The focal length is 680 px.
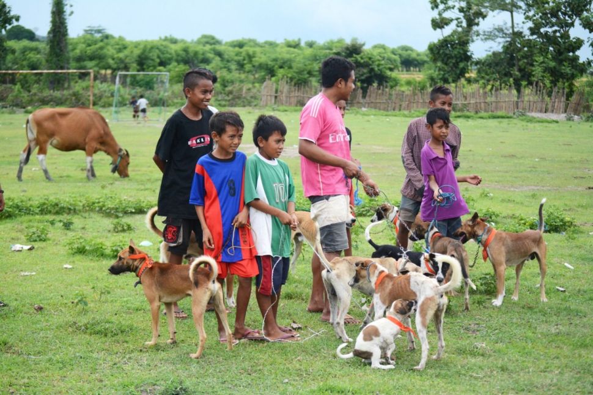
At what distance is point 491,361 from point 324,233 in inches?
76.1

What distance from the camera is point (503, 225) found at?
434 inches

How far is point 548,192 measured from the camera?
14.5 meters

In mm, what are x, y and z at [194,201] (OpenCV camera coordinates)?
(-899, 35, 6020)

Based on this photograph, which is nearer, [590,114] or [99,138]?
[99,138]

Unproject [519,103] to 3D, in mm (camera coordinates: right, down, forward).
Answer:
(12270, -5201, 37531)

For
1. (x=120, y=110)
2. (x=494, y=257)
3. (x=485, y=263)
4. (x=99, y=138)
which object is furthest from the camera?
(x=120, y=110)

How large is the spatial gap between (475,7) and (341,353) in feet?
136

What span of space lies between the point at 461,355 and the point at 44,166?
1418 cm

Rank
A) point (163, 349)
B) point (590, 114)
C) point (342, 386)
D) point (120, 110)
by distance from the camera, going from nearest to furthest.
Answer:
point (342, 386) → point (163, 349) → point (590, 114) → point (120, 110)

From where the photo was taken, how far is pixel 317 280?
7125 millimetres

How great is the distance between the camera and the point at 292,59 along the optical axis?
55344 mm

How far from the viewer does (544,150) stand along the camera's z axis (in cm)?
2150

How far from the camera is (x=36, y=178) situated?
1767cm

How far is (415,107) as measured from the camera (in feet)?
135

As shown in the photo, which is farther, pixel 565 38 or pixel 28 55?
pixel 28 55

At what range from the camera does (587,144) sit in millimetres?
22781

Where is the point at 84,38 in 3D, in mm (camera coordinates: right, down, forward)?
(-20978, -15771, 67500)

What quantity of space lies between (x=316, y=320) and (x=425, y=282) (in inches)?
59.8

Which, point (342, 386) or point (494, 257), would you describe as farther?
point (494, 257)

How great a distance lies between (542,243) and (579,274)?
3.97 ft

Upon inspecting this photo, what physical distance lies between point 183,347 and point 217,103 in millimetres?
40477

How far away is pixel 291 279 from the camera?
8469mm
